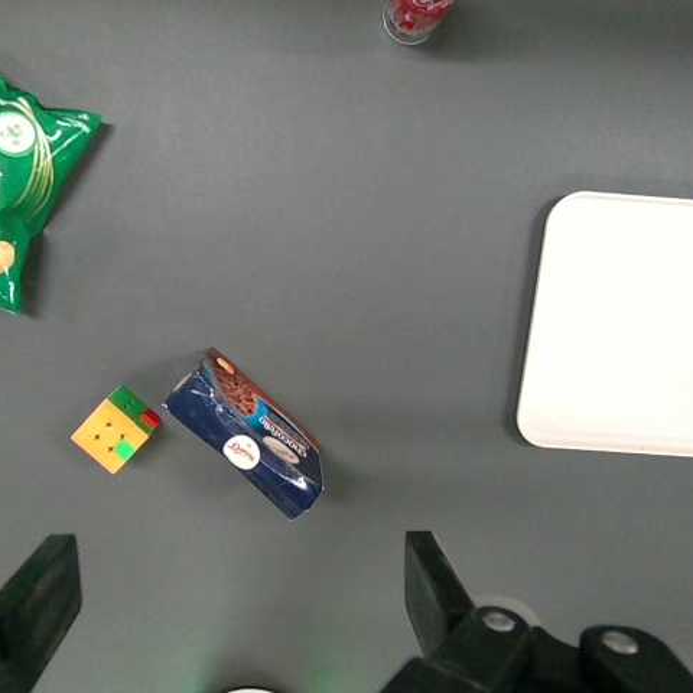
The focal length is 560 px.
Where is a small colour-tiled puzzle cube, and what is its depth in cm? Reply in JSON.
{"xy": [121, 425], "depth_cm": 52.0}
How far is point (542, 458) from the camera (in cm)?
56.7
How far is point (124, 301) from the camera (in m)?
0.53
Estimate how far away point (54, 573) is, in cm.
13.3
